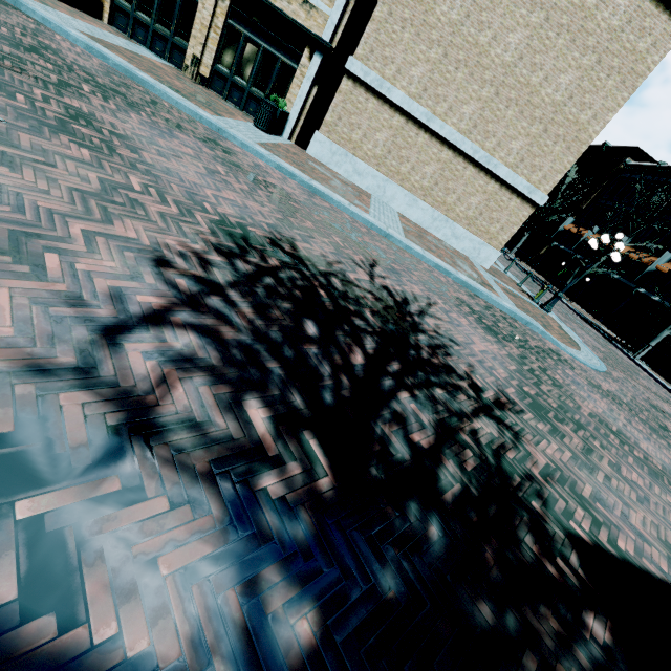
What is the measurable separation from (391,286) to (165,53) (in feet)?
46.1

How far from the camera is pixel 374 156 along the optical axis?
1358 centimetres

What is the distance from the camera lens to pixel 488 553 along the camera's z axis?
2.38 metres

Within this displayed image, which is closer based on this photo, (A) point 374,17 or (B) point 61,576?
(B) point 61,576

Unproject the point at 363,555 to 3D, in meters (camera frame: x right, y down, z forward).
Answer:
(0.16, 1.24, 1.89)

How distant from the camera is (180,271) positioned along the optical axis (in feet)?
10.1

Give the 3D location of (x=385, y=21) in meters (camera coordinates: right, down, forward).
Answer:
(1.71, -10.81, 11.55)

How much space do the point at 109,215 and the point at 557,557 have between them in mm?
4935

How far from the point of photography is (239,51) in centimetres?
1245

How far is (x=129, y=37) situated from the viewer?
12594mm

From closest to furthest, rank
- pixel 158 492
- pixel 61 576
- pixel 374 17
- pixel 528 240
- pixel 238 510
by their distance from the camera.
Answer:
pixel 61 576, pixel 158 492, pixel 238 510, pixel 374 17, pixel 528 240

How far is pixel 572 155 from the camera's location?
12844 mm

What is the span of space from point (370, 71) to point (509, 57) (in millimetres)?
4783

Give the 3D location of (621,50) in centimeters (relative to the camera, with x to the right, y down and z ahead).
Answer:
(960, -956, 1127)

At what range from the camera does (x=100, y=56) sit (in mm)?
7902

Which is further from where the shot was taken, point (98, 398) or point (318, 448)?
point (318, 448)

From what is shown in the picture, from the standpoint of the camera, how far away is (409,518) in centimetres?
226

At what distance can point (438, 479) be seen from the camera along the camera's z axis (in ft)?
8.89

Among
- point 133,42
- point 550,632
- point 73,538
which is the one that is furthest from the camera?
point 133,42

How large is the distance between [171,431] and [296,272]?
9.49ft

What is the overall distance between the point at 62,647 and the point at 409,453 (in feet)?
7.37

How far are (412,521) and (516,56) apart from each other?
50.9ft

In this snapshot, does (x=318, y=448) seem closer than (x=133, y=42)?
Yes
